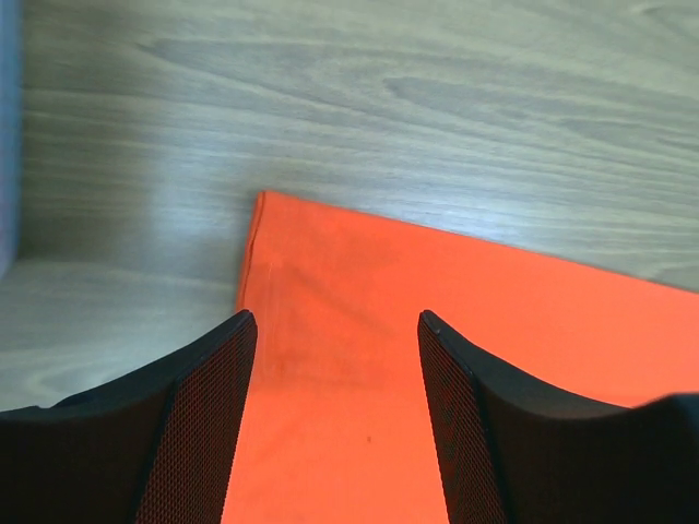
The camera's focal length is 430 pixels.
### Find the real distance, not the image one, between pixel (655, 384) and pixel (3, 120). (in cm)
42.1 cm.

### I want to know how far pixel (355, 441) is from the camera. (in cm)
25.6 cm.

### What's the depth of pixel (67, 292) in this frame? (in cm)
20.8 cm.

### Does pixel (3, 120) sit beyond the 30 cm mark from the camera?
No.

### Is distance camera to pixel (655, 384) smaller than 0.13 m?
No.

